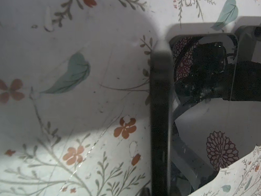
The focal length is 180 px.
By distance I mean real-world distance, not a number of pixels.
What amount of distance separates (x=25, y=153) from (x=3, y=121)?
0.067 feet

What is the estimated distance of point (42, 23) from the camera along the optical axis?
0.310ft

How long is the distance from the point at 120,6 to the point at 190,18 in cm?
5.4

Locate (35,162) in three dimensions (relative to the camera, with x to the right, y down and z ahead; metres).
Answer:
(-0.052, 0.034, 0.113)

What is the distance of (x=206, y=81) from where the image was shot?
0.454 feet

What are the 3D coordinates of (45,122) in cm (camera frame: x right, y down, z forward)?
(-4.5, 1.2, 10.8)

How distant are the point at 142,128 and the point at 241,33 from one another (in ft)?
0.380

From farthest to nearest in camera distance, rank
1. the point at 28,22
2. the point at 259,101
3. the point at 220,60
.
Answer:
the point at 259,101, the point at 220,60, the point at 28,22

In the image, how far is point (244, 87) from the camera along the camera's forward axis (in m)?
0.163

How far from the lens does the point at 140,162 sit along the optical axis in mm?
143

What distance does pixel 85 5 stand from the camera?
99 mm

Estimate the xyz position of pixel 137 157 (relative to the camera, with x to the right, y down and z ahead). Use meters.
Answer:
(0.007, 0.044, 0.141)

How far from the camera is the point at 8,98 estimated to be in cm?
9.9

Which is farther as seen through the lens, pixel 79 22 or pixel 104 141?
pixel 104 141

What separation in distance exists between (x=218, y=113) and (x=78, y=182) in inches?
5.00

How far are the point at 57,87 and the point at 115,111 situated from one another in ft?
0.118

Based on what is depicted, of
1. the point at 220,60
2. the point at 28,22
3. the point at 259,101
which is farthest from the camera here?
the point at 259,101

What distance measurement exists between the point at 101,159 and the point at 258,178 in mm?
281

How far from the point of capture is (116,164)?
0.134 m

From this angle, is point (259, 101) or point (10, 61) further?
point (259, 101)

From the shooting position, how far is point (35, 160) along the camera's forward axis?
11.3 cm

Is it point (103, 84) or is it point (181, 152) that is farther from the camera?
point (181, 152)

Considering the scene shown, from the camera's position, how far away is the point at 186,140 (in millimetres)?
148
